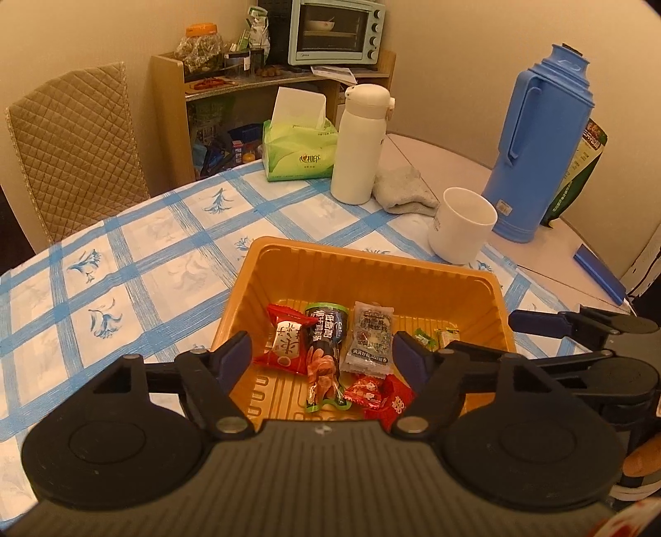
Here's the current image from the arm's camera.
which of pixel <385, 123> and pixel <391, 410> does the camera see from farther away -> pixel <385, 123>
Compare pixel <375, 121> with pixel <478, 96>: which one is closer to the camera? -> pixel <375, 121>
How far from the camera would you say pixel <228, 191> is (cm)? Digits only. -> 48.2
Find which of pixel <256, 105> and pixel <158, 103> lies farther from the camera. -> pixel <256, 105>
